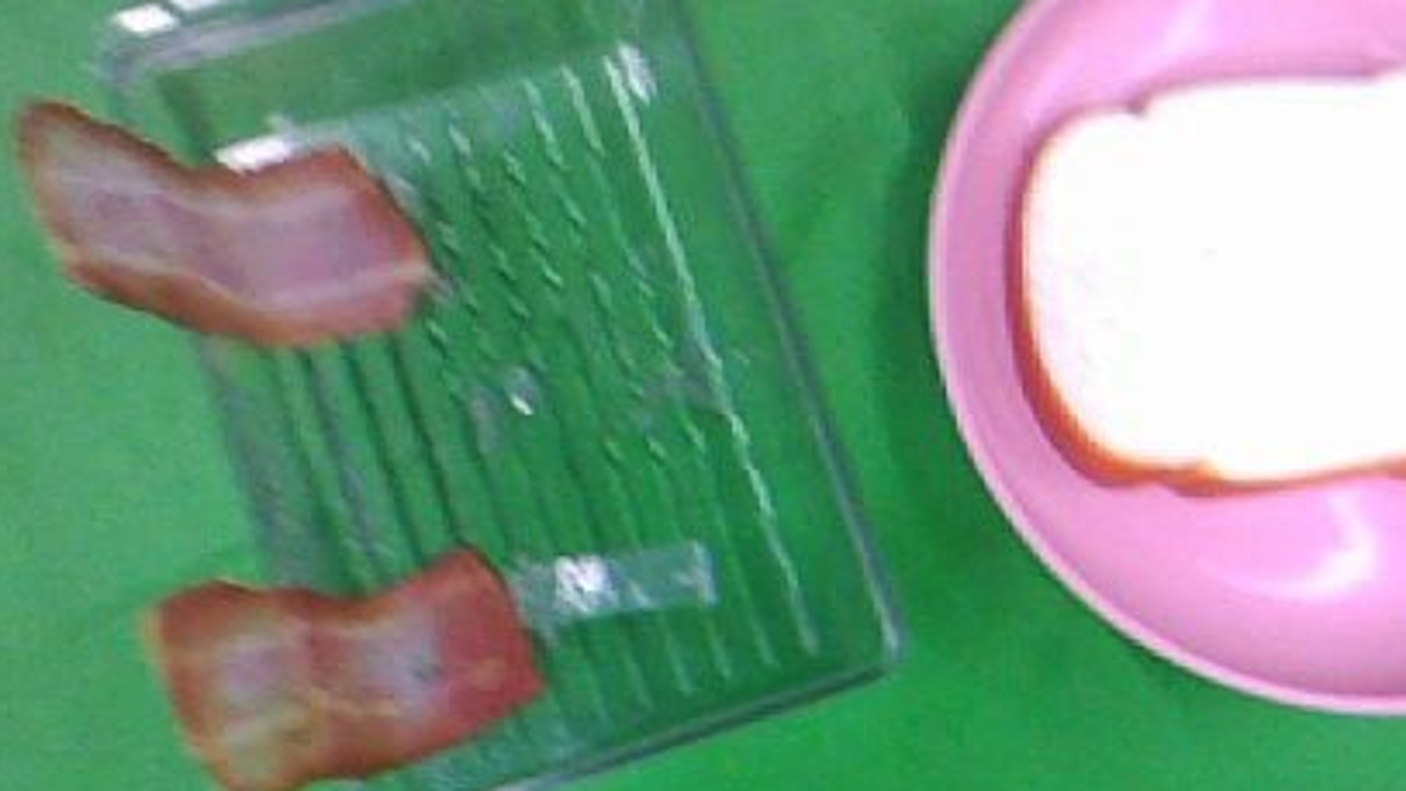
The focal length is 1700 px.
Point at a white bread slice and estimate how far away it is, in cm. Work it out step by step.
Pixel: (1273, 281)
Edges: (1264, 82), (1296, 482)
Apparent span = √((1296 − 1264)² + (482 − 82)²) = 401 px
Physical span ≈ 10.6 cm
Distance = focal length × physical span ÷ apparent span = 1700 × 10.6 ÷ 401 = 44.9 cm
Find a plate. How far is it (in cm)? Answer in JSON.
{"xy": [1373, 595], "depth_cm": 44.7}
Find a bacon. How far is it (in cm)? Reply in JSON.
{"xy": [298, 250], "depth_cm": 44.2}
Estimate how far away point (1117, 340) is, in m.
0.43
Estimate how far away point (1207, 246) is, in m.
0.44
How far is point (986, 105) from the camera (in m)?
0.43
